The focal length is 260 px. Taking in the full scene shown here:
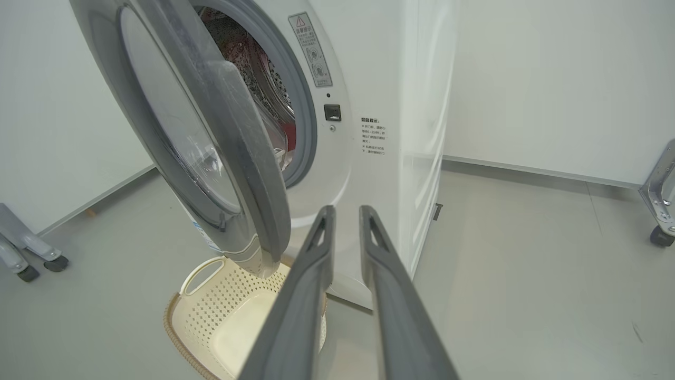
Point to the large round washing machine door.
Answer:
[231, 158]

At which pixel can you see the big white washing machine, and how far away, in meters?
[369,174], 0.350 meters

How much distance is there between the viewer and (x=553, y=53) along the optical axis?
61.8 cm

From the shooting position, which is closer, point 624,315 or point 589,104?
point 624,315

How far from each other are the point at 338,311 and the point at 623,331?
1.947ft

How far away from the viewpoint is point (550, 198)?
81.8 centimetres

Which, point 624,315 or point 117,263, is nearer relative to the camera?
point 624,315

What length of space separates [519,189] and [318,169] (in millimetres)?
798

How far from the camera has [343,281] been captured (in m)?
0.544

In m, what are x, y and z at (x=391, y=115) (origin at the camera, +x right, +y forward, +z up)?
(0.060, 0.289, 0.104)

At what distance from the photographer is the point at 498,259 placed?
0.666 metres

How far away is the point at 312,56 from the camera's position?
0.991ft

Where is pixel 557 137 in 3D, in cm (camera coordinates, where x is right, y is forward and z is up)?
(63.2, 72.9, 20.6)

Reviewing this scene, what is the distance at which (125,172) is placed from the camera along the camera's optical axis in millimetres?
1086

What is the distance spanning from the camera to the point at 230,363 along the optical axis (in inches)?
20.42

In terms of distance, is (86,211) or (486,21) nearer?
(486,21)

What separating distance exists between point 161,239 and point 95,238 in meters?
0.281

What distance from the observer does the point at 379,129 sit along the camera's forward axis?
30.4 centimetres

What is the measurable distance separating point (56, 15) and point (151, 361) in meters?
1.105
